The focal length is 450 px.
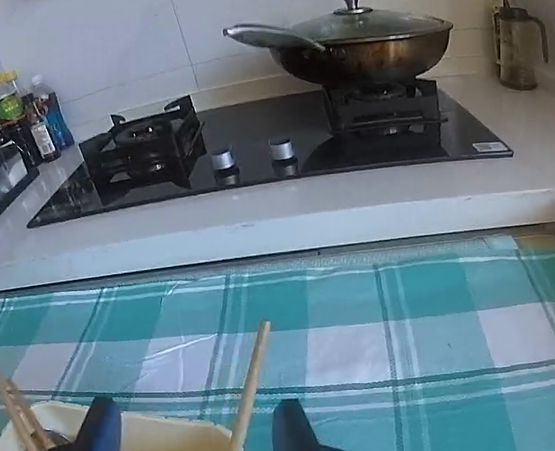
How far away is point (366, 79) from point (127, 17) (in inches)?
23.97

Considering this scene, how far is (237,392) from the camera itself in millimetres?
386

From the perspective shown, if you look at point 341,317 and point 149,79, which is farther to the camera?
point 149,79

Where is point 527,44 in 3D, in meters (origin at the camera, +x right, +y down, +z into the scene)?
(0.542, -0.394, 0.790)

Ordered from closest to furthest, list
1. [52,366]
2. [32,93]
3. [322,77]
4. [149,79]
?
[52,366]
[322,77]
[32,93]
[149,79]

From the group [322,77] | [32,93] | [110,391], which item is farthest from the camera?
[32,93]

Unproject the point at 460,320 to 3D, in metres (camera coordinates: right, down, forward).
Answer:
(0.186, 0.087, 0.415)

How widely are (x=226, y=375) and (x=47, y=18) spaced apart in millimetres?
964

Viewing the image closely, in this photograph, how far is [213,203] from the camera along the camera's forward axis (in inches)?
23.02

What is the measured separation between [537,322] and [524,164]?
248 mm

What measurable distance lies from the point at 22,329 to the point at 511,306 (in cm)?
59.5

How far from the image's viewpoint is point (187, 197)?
0.619 metres

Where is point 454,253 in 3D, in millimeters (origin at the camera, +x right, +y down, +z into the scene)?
(210, 27, 500)

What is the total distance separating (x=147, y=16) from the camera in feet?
3.046

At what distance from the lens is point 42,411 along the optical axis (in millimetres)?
238

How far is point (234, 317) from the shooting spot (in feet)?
1.550

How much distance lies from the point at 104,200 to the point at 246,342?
0.366 m

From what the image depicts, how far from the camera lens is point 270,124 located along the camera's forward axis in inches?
32.28

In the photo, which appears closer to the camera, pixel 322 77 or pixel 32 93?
pixel 322 77

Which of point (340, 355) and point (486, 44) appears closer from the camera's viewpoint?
point (340, 355)

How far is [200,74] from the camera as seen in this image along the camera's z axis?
3.298 feet

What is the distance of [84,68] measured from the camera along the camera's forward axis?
98.2cm

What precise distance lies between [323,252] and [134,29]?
2.406 feet
